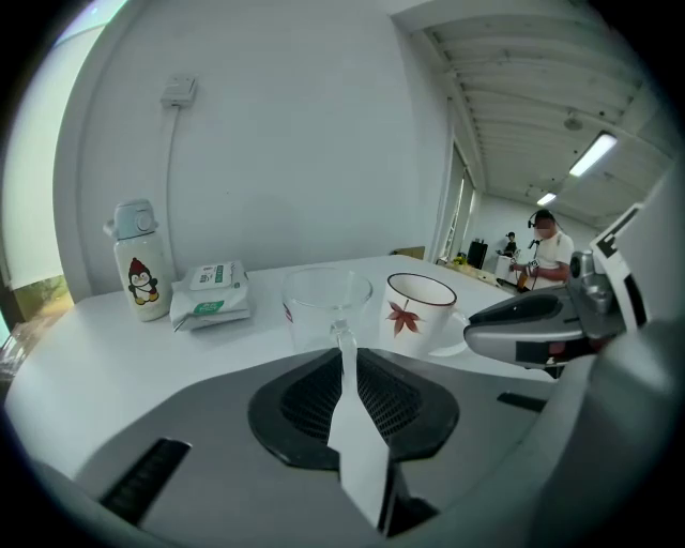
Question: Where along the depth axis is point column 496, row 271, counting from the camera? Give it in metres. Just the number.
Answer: 3.587

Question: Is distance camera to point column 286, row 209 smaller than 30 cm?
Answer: no

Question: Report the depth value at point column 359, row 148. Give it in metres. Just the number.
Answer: 0.597

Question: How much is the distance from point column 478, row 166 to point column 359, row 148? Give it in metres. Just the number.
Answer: 3.590

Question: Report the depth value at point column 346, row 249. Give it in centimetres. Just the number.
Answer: 74.5

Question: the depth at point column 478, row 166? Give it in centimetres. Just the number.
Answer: 237.4

